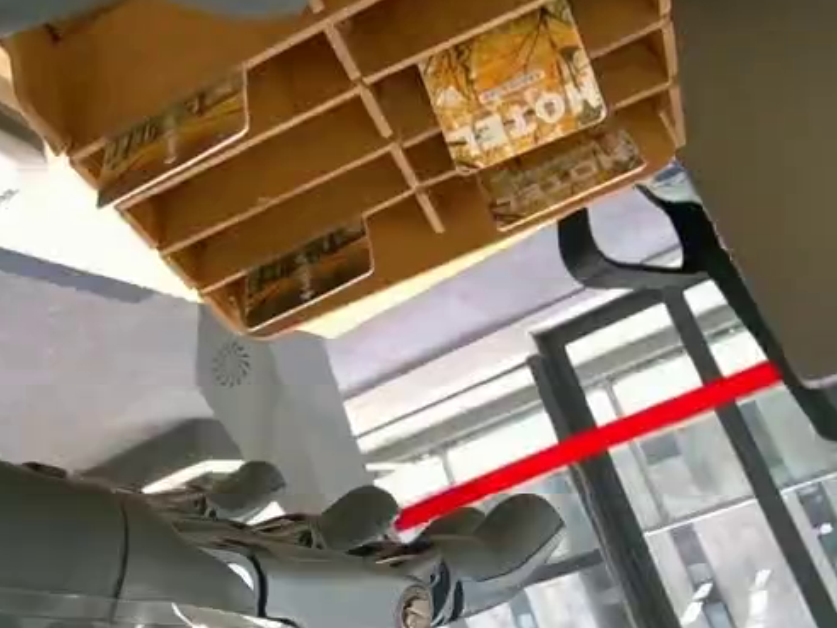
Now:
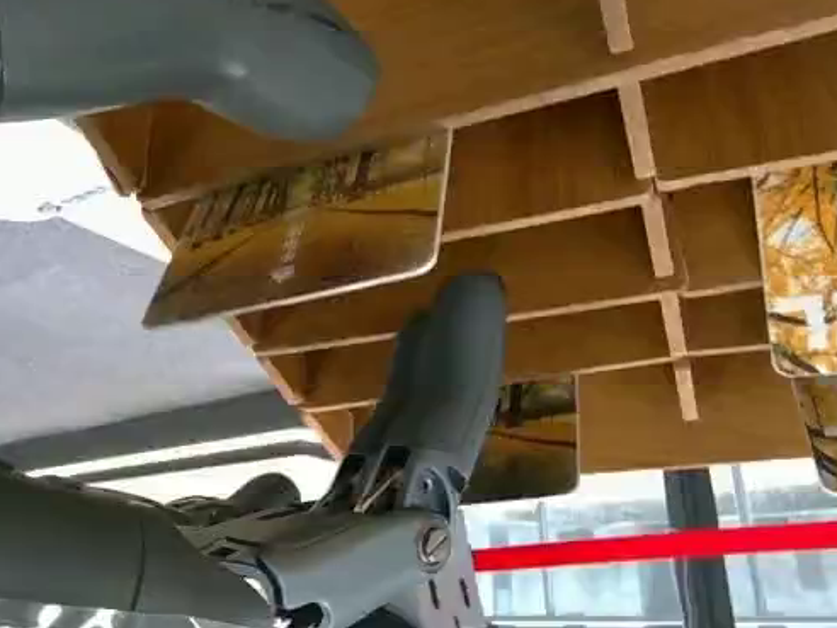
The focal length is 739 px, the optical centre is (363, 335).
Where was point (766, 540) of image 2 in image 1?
[630, 429]
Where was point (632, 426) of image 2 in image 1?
[409, 249]
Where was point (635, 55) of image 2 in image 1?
[327, 11]
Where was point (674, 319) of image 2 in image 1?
[403, 162]
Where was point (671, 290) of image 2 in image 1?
[393, 142]
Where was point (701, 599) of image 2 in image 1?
[607, 515]
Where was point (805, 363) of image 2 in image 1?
[472, 164]
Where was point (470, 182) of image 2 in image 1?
[265, 102]
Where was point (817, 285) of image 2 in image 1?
[466, 120]
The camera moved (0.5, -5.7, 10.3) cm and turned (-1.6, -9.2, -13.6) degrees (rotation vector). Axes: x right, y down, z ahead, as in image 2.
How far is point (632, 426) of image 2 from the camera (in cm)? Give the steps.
Match in image 1: (409, 249)
Lens distortion: small
Corrected for the turn = (409, 249) rotated by (1.6, 9.2, 13.6) degrees = (552, 254)
Shift in y = 254 − 426 = -172 px
Pixels from centre = 254 − 335 = -81 px
Depth = (focal length × move down − pixels from centre × move ahead) / shift = (739 × (-5.7) − (-81) × 10.3) / (-172) = (-4212.3 − (-834.3)) / (-172) = -3378 / (-172) = 19.6 cm
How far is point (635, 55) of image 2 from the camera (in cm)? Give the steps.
Match in image 1: (327, 11)
Lens distortion: small
Corrected for the turn = (327, 11) rotated by (1.6, 9.2, 13.6) degrees = (527, -3)
Shift in x = 527 − 635 = -108 px
Pixels from centre = 527 − 363 = 164 px
Depth = (focal length × move right − pixels from centre × move ahead) / shift = (739 × 0.5 − 164 × 10.3) / (-108) = (369.5 − 1689.2) / (-108) = -1319.7 / (-108) = 12.2 cm
